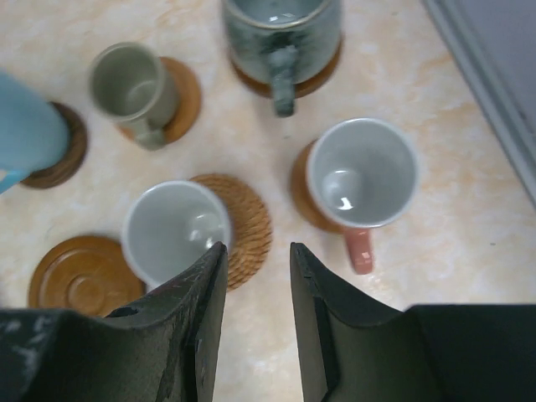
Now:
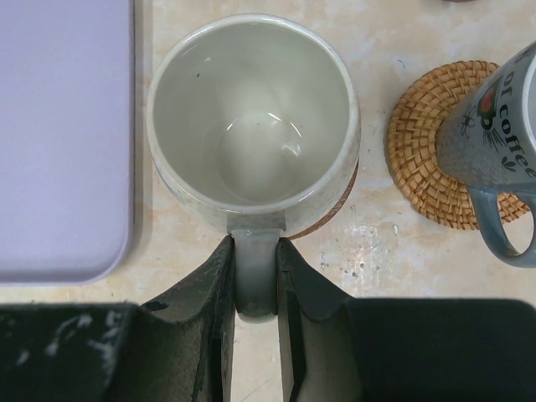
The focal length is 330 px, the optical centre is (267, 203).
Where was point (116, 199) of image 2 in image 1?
out of view
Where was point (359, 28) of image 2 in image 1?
[117, 185]
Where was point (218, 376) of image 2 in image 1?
on the gripper
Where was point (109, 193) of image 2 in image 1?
out of view
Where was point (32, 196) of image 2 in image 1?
out of view
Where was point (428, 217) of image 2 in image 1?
hidden
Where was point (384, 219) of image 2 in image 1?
hidden
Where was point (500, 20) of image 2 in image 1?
[201, 143]
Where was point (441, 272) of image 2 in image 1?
[227, 326]
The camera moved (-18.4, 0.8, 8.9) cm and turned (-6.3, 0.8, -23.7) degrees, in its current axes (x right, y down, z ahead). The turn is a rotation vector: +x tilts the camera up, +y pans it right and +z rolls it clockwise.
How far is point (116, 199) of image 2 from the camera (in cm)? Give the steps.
Match in image 1: out of view, so can't triangulate
Depth: about 21.5 cm
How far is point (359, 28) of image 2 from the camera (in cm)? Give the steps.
Match in image 1: (117, 185)
Lens distortion: small
Without the rotation = (117, 185) rotated by (6.3, -0.8, 23.7) degrees = (136, 87)
Disparity in x = 136 - 359 = -223 px
Pixels from centre = 136 - 267 = -131 px
Depth = (focal length * move right - pixels from centre * move ahead) / disparity = (330 * (-18.4) - (-131) * 8.9) / (-223) = (-6072 - (-1165.9)) / (-223) = -4906.1 / (-223) = 22.0 cm
